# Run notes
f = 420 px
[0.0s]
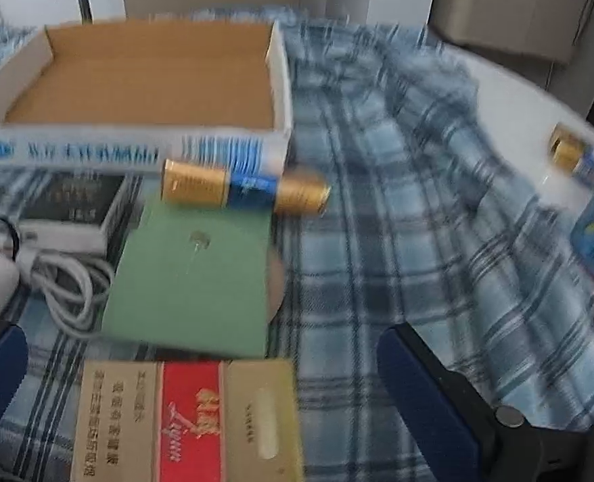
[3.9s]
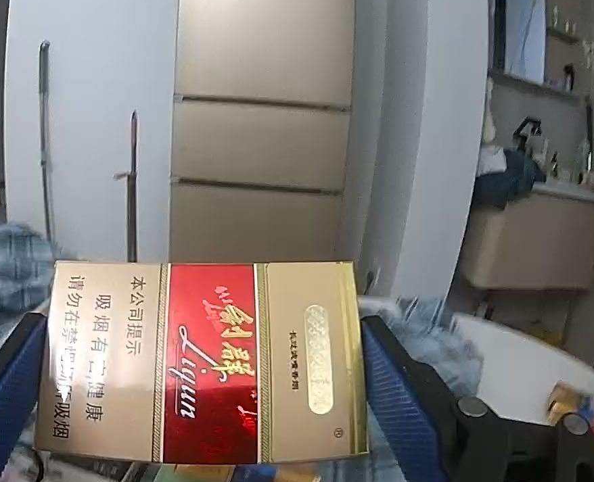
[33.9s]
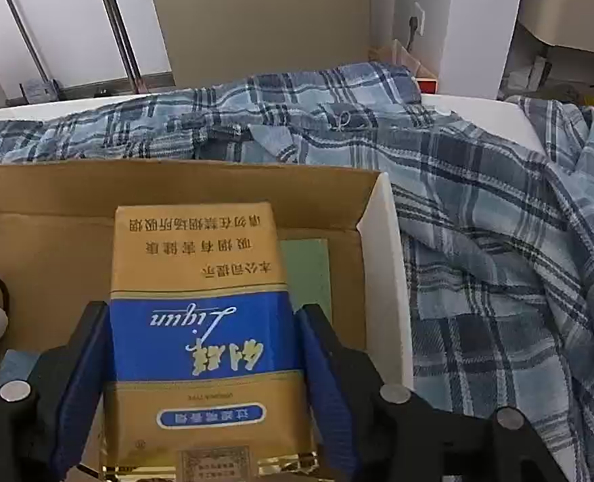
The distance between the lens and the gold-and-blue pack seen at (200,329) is 4.4 inches.
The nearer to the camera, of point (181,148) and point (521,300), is point (521,300).
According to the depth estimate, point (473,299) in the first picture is 9.1 inches from the camera.
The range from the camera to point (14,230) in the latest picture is 7.9 inches.
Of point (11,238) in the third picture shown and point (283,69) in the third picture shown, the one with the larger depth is point (283,69) in the third picture shown.
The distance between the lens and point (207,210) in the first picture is 9.0 inches.
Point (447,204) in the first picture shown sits 11.0 inches from the camera.
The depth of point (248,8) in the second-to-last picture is 41.1 inches.
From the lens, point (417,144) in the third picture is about 8.8 inches away.
